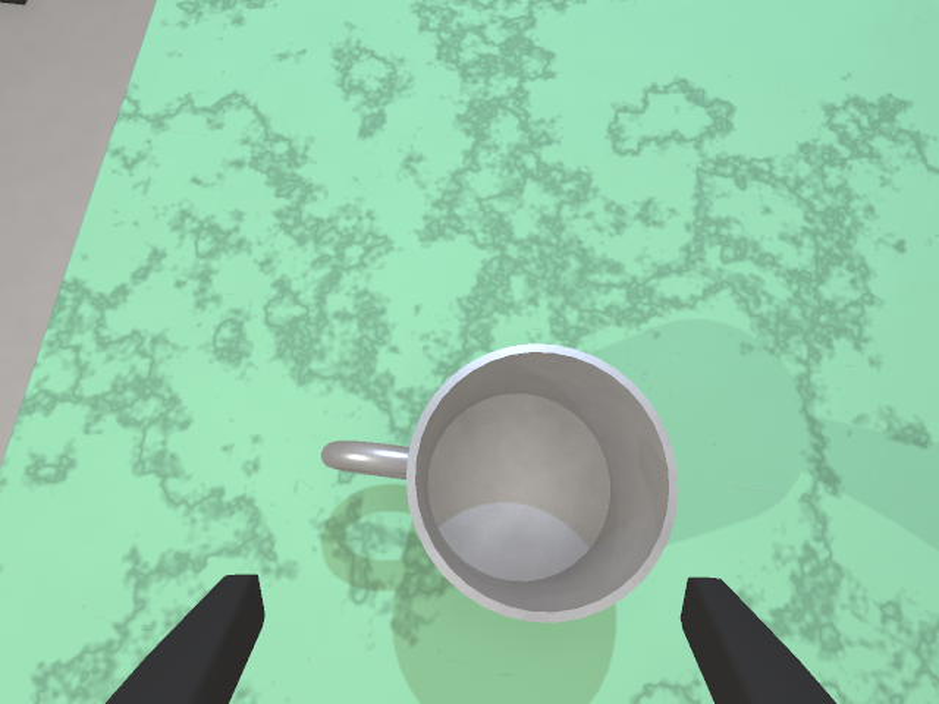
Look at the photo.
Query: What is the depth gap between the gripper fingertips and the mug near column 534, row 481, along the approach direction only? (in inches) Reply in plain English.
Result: Along where the gripper points, the separation between its tips and the mug near column 534, row 481 is 5 in.
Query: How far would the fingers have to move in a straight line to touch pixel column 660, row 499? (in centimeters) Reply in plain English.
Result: Pixel column 660, row 499 sits 10 cm from the gripper's fingertips.
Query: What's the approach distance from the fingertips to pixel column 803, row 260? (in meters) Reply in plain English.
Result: To be level with pixel column 803, row 260, the gripper must still advance 0.21 m.
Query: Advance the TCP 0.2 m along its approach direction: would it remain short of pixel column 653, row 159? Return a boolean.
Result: true
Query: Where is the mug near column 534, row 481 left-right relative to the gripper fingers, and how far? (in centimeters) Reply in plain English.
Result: For the fingers to line up with the mug near column 534, row 481, the hand should shift 3 cm right.
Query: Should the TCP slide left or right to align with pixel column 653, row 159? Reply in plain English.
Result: Relative to the end effector, pixel column 653, row 159 falls on the right.
